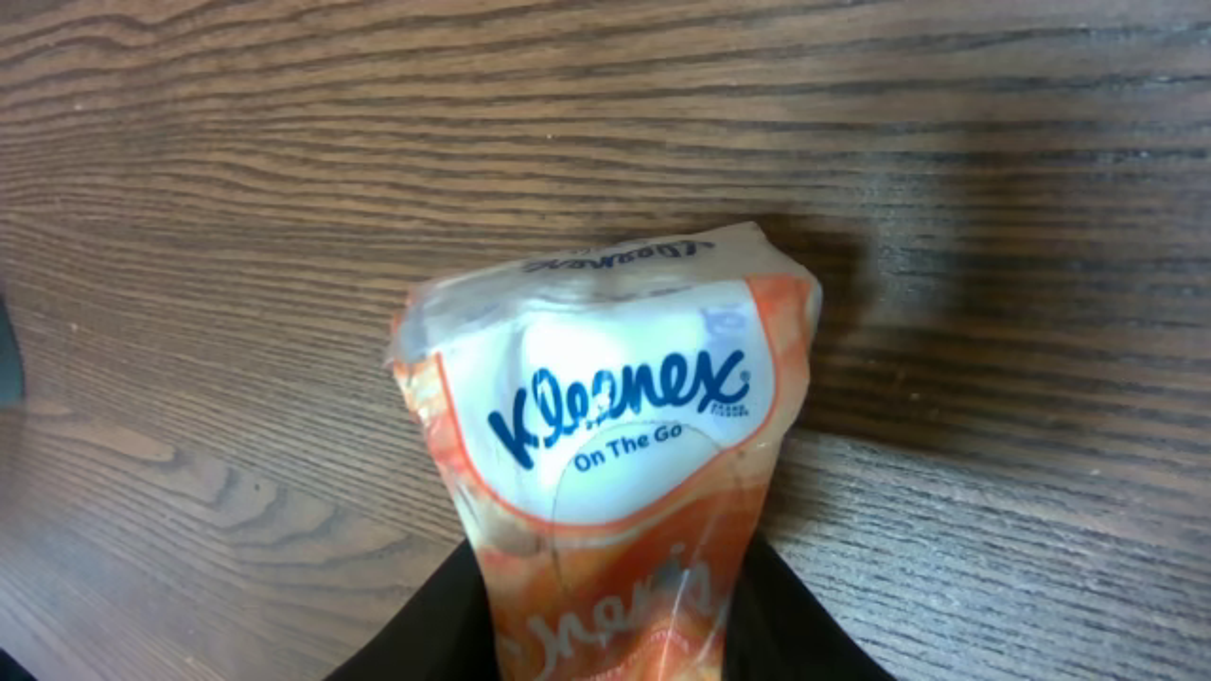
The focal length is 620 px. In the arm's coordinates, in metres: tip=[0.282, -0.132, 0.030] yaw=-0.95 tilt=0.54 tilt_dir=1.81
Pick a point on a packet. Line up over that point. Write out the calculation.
Packet: at (598, 366)
Spot straight below the gripper: (601, 559)
Gap right in the image: about 0.008 m
Gap up in the image: about 0.036 m
Image right, in the arm's axes = (cos(yaw), sin(yaw)) = (cos(-0.95), sin(-0.95)) = (0.582, -0.813)
Image up, in the arm's axes = (-sin(yaw), cos(yaw)) = (0.813, 0.582)
Move = gap right * image right + gap up * image up = 0.008 * (0.582, -0.813) + 0.036 * (0.813, 0.582) = (0.034, 0.014) m
Goal = tip + move = (0.282, -0.132) + (0.034, 0.014) = (0.316, -0.118) m
Length of the move = sqrt(0.034^2 + 0.014^2) = 0.037 m
Lined up already (within 0.02 m)? 0.037 >= 0.02, so no
